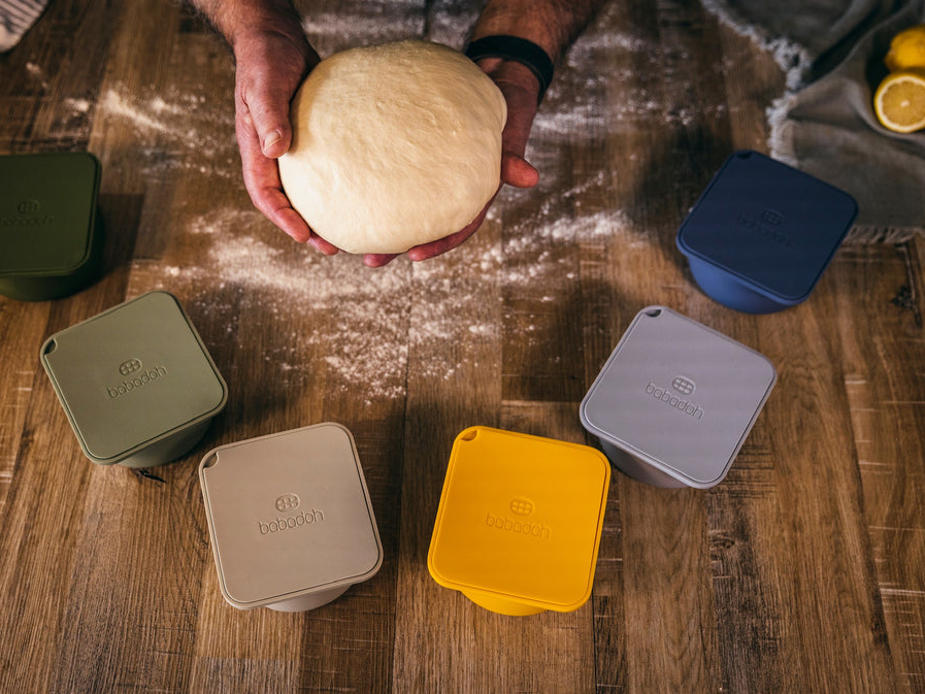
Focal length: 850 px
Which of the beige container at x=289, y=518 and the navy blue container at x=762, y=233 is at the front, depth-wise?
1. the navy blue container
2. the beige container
2. the beige container
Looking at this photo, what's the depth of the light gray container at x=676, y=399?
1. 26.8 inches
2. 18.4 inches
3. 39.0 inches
1. 26.8 inches
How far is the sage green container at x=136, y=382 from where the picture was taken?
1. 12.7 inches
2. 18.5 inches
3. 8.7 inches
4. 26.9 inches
4. 26.9 inches
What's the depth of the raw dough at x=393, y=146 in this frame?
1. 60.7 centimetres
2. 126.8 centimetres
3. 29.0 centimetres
1. 60.7 centimetres
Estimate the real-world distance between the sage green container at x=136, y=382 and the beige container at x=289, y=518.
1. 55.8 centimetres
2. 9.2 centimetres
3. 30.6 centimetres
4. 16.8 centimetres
4. 16.8 centimetres
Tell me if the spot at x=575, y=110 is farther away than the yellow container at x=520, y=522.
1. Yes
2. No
1. Yes
